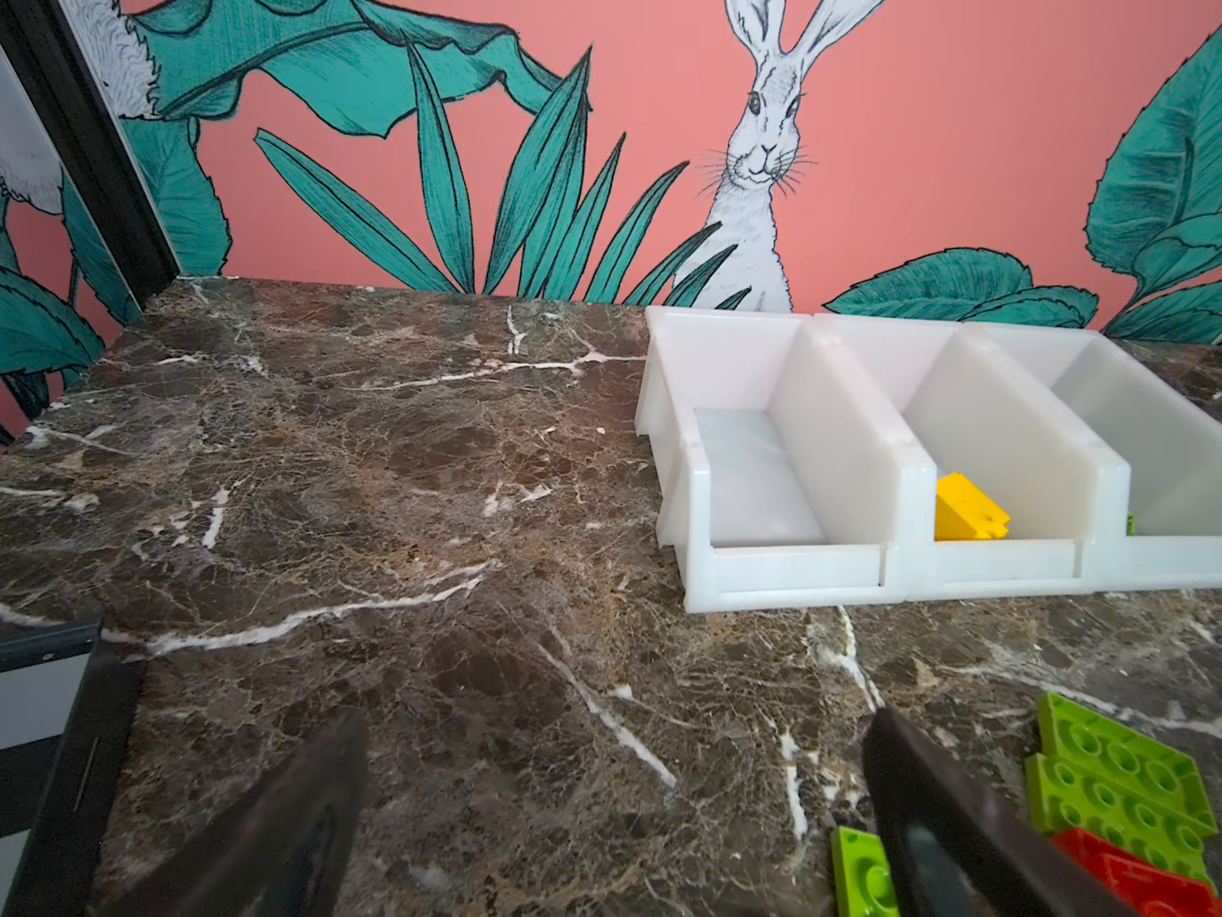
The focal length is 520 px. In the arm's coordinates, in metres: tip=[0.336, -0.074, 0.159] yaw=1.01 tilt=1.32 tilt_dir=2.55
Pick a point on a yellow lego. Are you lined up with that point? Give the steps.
Yellow lego: pixel (968, 517)
Where the gripper would land, going straight down: (555, 911)
Error right in the picture: about 0.233 m
Error up in the picture: about 0.164 m
Picture right, in the arm's axes = (cos(yaw), sin(yaw)) = (cos(1.01), sin(1.01)) = (0.532, 0.847)
Picture up, in the arm's axes = (-sin(yaw), cos(yaw)) = (-0.847, 0.532)
Move = error right * picture right + error up * picture up = 0.233 * (0.532, 0.847) + 0.164 * (-0.847, 0.532) = (-0.015, 0.285) m
Goal = tip + move = (0.336, -0.074) + (-0.015, 0.285) = (0.321, 0.211) m
Distance to move = sqrt((-0.015)^2 + 0.285^2) = 0.285 m
Lined up (within 0.02 m)? 0.285 >= 0.02, so no
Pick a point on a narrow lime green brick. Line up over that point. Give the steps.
Narrow lime green brick: pixel (861, 867)
Where the gripper would land, going straight down: (555, 911)
Error right in the picture: about 0.119 m
Error up in the picture: about 0.011 m
Picture right, in the arm's axes = (cos(yaw), sin(yaw)) = (cos(1.01), sin(1.01)) = (0.532, 0.847)
Picture up, in the arm's axes = (-sin(yaw), cos(yaw)) = (-0.847, 0.532)
Move = error right * picture right + error up * picture up = 0.119 * (0.532, 0.847) + 0.011 * (-0.847, 0.532) = (0.054, 0.107) m
Goal = tip + move = (0.336, -0.074) + (0.054, 0.107) = (0.390, 0.033) m
Distance to move = sqrt(0.054^2 + 0.107^2) = 0.120 m
Lined up before the move (within 0.02 m)? 0.120 >= 0.02, so no
